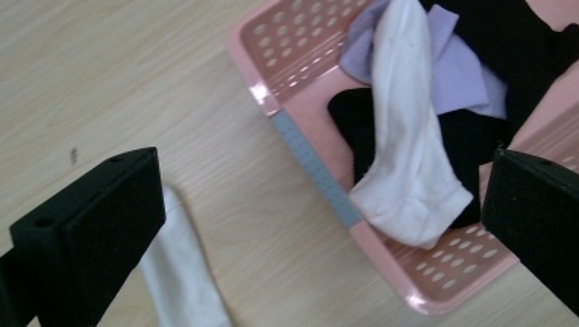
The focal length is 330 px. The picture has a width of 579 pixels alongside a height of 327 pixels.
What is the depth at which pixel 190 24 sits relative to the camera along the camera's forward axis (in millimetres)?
306

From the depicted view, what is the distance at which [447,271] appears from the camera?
0.657 ft

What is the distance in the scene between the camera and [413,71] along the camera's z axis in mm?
232

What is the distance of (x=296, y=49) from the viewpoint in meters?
0.272

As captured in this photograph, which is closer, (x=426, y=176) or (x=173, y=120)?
(x=426, y=176)

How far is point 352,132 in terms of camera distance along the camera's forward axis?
25.6 centimetres

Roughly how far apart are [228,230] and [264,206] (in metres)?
0.036

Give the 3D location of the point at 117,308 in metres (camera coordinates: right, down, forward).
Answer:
(-0.141, 0.119, 0.275)

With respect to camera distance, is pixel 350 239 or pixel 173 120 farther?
pixel 173 120

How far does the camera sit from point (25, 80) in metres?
0.313

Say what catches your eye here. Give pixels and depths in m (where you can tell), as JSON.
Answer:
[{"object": "black socks", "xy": [510, 46], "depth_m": 0.254}, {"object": "basket", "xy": [332, 165]}]

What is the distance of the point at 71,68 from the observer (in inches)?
12.23

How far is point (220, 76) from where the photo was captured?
0.971 feet

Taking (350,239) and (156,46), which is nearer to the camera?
(350,239)

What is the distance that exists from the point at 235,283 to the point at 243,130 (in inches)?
5.00

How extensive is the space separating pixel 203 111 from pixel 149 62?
0.072 m

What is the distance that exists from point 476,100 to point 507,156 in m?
0.202

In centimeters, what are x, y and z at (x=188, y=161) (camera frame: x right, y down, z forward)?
(-8.7, -0.2, 28.7)
